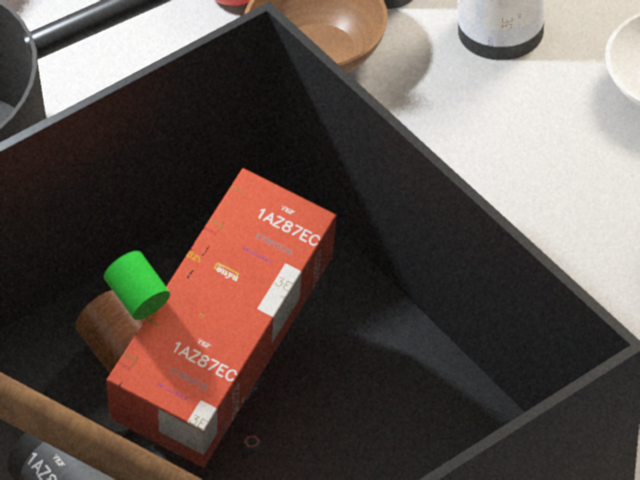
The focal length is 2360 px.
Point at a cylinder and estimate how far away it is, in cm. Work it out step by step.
Pixel: (137, 285)
Edges: (118, 259), (156, 311)
Apparent size = √((156 − 118)² + (311 − 259)²) = 64 px
Real size ≈ 4.3 cm
Depth = focal length × real size ÷ apparent size = 2360 × 4.3 ÷ 64 = 158.6 cm
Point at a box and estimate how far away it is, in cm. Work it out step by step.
Pixel: (221, 318)
Edges: (147, 437), (294, 195)
Apparent size = √((294 − 147)² + (437 − 195)²) = 283 px
Real size ≈ 19.0 cm
Depth = focal length × real size ÷ apparent size = 2360 × 19.0 ÷ 283 = 158.4 cm
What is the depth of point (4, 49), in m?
1.797
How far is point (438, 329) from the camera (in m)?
1.675
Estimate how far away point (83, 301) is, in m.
1.708
